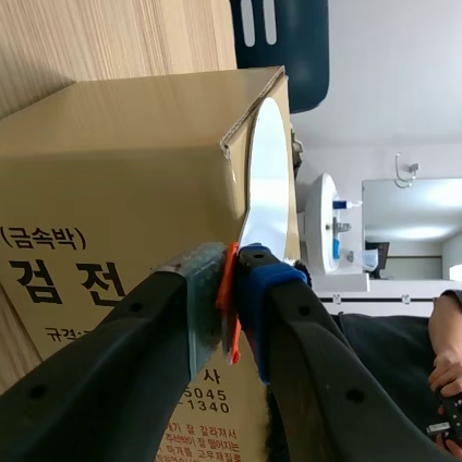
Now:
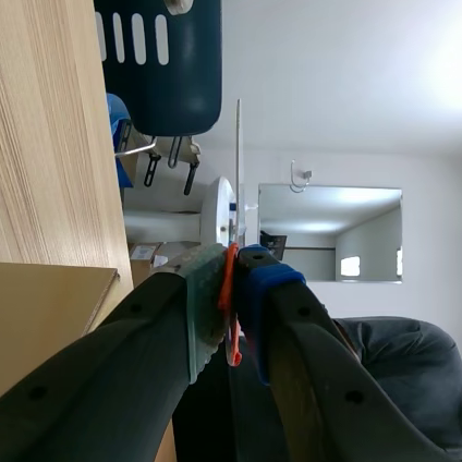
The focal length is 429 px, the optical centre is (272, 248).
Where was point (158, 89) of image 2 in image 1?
hidden
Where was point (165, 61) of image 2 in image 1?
[273, 41]
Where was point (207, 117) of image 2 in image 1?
[314, 91]
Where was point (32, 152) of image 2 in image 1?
[171, 40]
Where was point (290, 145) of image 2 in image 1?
[394, 139]
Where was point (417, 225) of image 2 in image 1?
out of view
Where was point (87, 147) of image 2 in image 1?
[216, 65]
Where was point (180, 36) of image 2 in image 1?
[287, 13]
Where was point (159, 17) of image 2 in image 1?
out of view
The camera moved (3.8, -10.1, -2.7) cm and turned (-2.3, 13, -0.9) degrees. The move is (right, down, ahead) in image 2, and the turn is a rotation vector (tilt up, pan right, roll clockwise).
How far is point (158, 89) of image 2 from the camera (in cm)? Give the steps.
Match in image 1: hidden, so can't triangulate
Depth by eye ≈ 103.1 cm
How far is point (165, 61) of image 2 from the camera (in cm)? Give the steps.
Match in image 1: (273, 41)
Lens distortion: small
Corrected for the turn = (273, 41) rotated by (2.3, -13, 0.9) degrees = (177, 13)
Parallax in y = 13 − 61 = -48 px
Pixels from centre = 13 − 248 = -235 px
Depth = (focal length × move down − pixels from centre × move ahead) / parallax = (429 × (-10.1) − (-235) × (-2.7)) / (-48) = (-4332.9 − 634.5) / (-48) = -4967.4 / (-48) = 103.5 cm
